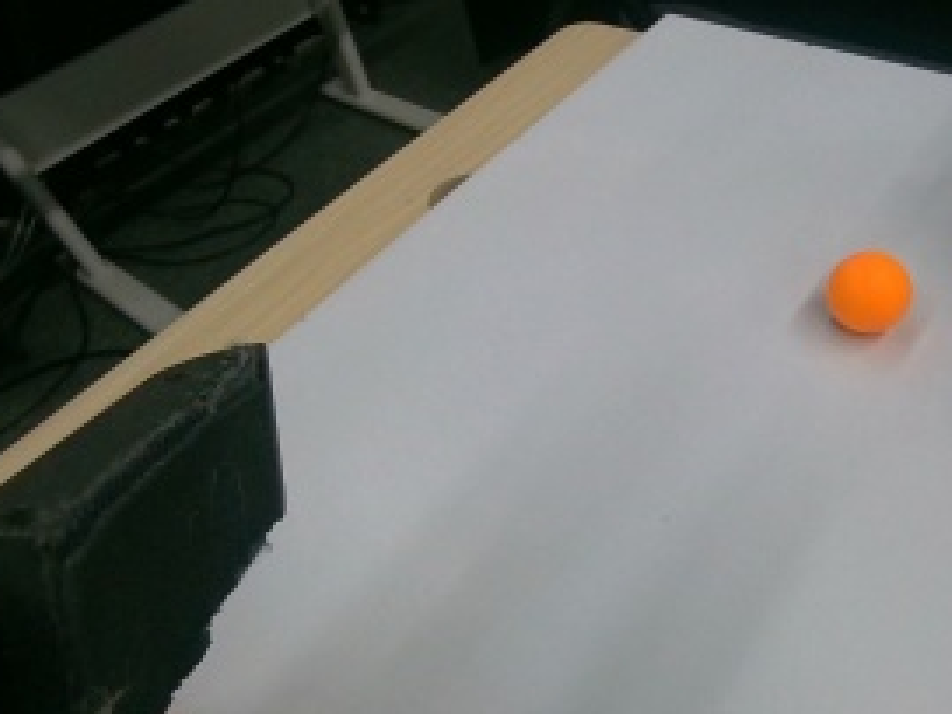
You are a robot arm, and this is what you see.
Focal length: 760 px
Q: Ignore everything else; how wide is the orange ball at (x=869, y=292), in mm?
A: 39
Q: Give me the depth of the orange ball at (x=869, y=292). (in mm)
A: 357
